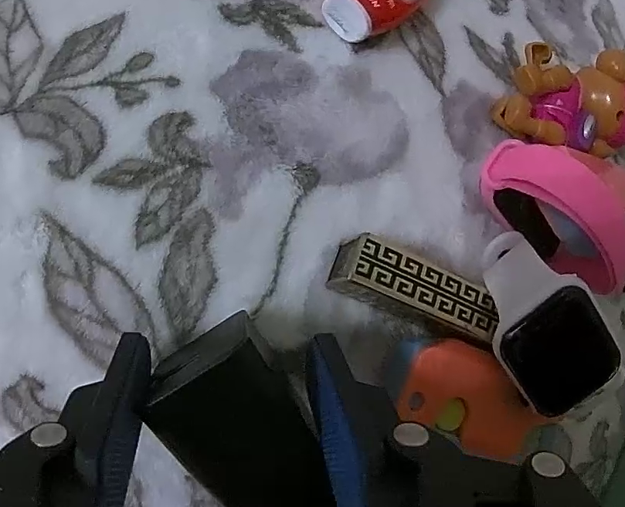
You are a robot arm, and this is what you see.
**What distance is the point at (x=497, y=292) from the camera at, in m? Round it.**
Approximately 0.14 m

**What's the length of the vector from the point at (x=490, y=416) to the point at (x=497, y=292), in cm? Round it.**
Approximately 4 cm

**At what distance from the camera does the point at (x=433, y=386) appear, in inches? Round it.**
Approximately 5 in

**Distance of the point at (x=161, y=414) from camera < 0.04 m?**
No

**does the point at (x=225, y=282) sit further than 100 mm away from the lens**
Yes

